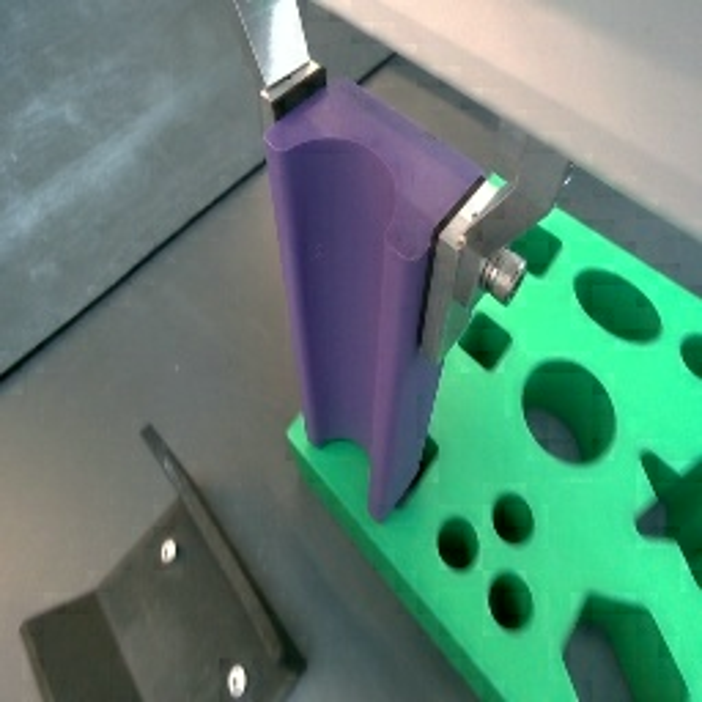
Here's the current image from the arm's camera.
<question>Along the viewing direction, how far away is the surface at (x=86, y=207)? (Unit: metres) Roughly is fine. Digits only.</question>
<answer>0.38</answer>
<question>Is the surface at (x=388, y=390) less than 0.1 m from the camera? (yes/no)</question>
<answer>No</answer>
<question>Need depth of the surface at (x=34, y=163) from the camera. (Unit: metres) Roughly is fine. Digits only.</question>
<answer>0.36</answer>
